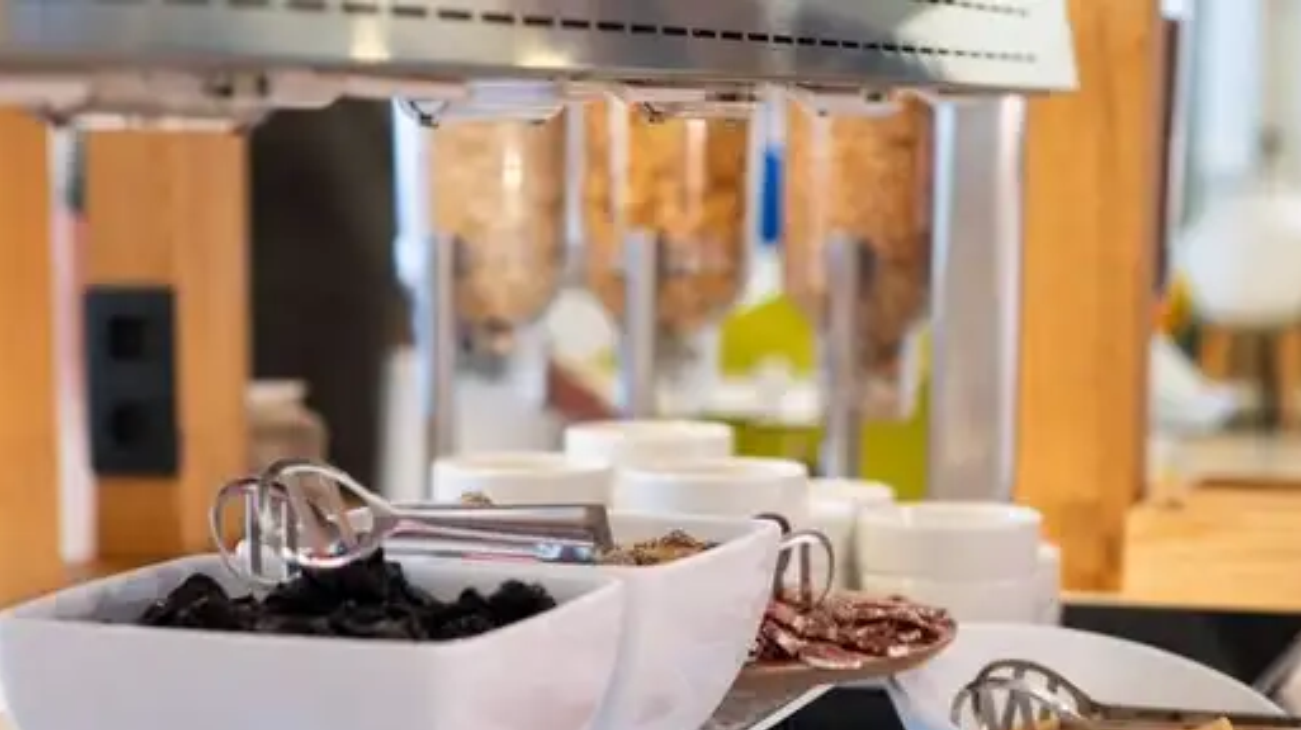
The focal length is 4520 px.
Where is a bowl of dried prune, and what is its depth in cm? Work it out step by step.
Pixel: (310, 703)
Opposite edges: (11, 713), (604, 693)
Size in the image = √((604 - 11)² + (713 - 693)²) = 593 px
True size ≈ 22.5 cm
Distance from the camera = focal length · true size / size in the image = 4520 · 22.5 / 593 = 171.5 cm
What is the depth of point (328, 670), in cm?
168.1
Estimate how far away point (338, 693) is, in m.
1.68
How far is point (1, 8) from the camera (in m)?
1.34
